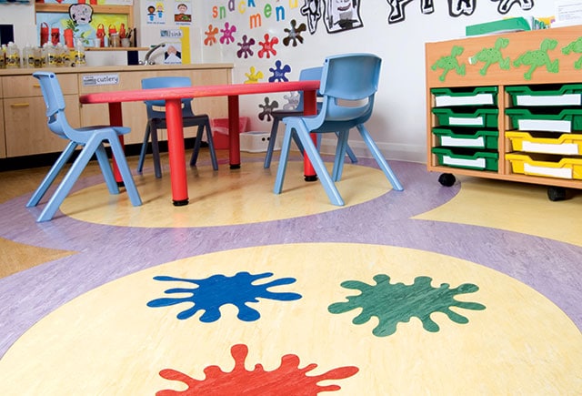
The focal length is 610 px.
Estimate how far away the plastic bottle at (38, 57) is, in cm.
518.6
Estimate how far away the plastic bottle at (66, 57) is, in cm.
534.8
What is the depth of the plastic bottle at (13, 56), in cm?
499.2
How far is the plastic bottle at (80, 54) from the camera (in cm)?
543.4
